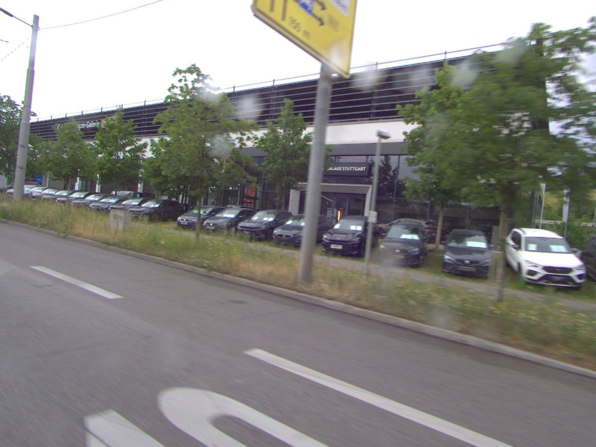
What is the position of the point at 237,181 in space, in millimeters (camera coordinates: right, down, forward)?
(-2064, -1400, 12897)

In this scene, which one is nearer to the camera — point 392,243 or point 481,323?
point 481,323

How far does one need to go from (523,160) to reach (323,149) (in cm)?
421

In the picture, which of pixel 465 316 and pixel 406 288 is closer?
pixel 465 316

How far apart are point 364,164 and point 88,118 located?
47484mm

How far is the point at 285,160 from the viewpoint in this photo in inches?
851

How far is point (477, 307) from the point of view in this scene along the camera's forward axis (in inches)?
281

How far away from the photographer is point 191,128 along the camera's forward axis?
1378cm

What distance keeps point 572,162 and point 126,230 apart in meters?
14.9

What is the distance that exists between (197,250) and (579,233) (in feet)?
173

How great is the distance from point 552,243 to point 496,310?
8.39 m

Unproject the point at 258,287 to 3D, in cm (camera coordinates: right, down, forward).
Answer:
(-93, 145, 875)

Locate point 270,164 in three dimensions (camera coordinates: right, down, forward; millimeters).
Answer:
(-1633, -3481, 22849)

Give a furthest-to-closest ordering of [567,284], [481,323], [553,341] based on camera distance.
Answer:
1. [567,284]
2. [481,323]
3. [553,341]

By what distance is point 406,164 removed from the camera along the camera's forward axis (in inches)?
732

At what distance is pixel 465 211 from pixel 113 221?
33.9 meters

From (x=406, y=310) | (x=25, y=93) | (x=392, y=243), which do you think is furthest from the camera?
(x=25, y=93)

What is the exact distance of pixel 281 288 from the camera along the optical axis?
8.44 metres

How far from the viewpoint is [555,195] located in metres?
7.63

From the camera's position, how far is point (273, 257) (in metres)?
11.9

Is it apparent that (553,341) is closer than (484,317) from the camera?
Yes

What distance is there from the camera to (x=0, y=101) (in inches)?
946

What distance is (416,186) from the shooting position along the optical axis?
54.6 feet
